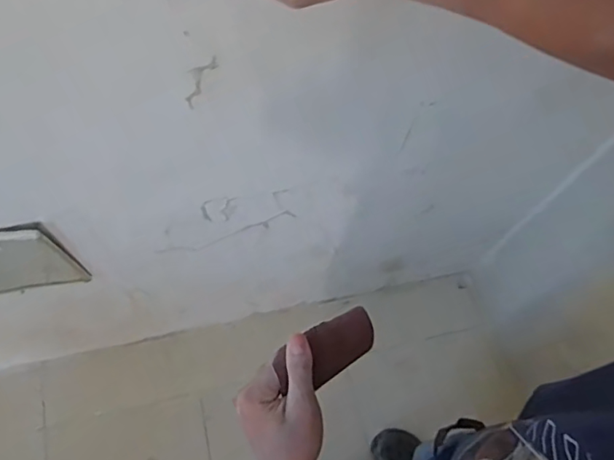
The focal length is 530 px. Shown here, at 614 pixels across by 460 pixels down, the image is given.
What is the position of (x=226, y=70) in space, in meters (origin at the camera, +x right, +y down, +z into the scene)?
(-0.086, -0.169, 0.563)

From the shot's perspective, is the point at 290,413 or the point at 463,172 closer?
the point at 290,413

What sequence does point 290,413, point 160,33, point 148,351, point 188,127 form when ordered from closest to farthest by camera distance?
point 290,413 → point 160,33 → point 188,127 → point 148,351

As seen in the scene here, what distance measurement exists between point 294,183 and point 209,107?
23.8cm

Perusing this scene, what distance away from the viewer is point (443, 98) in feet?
4.131

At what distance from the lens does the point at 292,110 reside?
2.163 feet

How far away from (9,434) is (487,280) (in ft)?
4.204

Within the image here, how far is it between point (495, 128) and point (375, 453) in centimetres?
82.7

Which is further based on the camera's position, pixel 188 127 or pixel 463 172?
pixel 463 172

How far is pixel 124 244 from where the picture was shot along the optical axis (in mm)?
1269

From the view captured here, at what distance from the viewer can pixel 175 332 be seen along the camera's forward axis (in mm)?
1417

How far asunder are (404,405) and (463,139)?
2.445 ft

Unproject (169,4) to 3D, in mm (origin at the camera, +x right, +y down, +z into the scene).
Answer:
(-120, -196, 460)

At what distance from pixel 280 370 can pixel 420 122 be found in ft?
3.145

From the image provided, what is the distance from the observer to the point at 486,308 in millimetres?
1437

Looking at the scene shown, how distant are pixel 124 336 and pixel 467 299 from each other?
0.939 m

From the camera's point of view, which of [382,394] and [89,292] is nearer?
[89,292]

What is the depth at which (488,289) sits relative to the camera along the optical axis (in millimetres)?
1417

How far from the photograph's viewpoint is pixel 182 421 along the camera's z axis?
1368 millimetres

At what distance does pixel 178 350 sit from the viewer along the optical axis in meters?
1.412

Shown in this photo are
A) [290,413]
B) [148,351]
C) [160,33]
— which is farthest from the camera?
[148,351]

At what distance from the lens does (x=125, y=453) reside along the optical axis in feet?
4.416

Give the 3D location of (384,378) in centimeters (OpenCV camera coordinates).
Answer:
(21.9, 42.1, 151.6)
